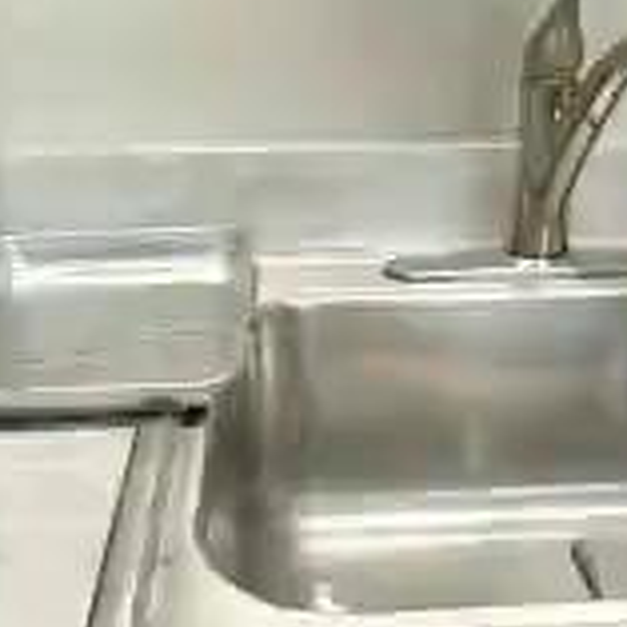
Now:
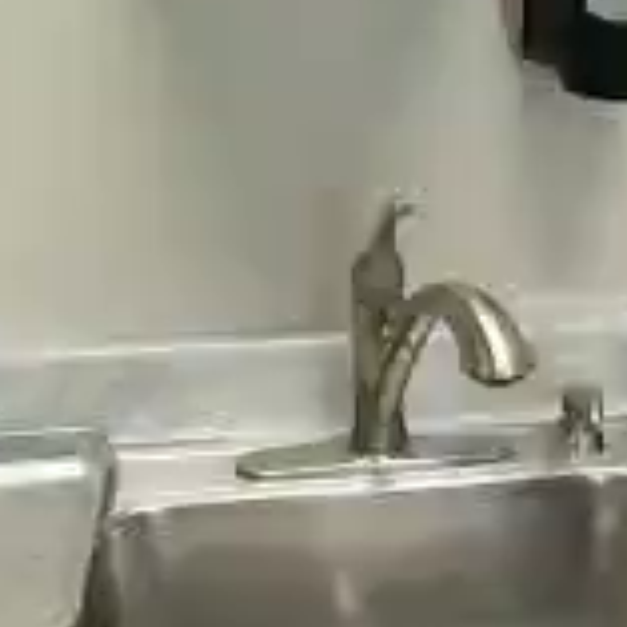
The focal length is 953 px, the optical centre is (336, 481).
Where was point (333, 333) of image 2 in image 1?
[493, 134]
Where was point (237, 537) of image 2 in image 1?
[389, 340]
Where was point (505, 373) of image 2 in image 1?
out of view
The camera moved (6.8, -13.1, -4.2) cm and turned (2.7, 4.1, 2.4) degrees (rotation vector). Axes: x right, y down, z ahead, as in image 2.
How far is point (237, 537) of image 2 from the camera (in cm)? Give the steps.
Match in image 1: (389, 340)
Lens distortion: small
With the camera's turn undone = (389, 340) rotated by (-2.7, -4.1, -2.4) degrees = (316, 385)
Shift in y = 385 - 537 = -152 px
Pixels from centre = 385 - 481 = -96 px
Depth = (focal length · move down - pixels from centre · move ahead) / shift = (953 · (-13.1) - (-96) · (-4.2)) / (-152) = (-12484.3 - 403.2) / (-152) = -12887.5 / (-152) = 84.8 cm
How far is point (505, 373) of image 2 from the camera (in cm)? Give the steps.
Match in image 1: out of view, so can't triangulate
Depth by eye ≈ 63.6 cm
